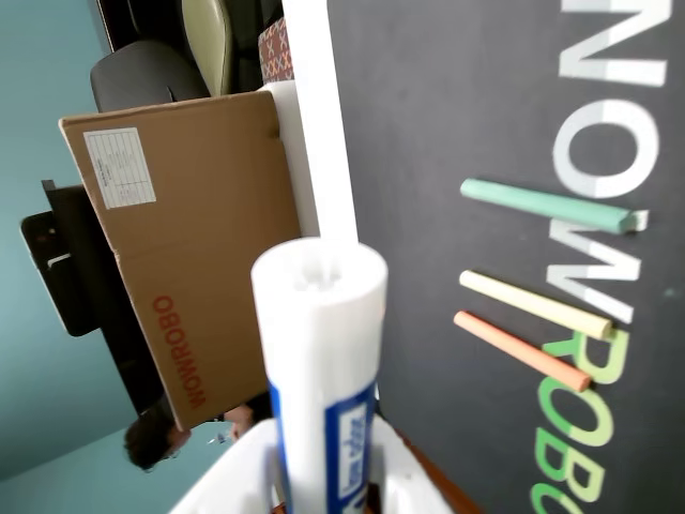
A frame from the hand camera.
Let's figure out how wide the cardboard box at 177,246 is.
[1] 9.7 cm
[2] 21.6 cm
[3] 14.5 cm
2

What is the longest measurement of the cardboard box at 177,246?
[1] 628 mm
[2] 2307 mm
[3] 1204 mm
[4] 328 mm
4

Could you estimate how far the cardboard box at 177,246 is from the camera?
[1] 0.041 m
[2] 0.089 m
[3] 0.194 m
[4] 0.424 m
4

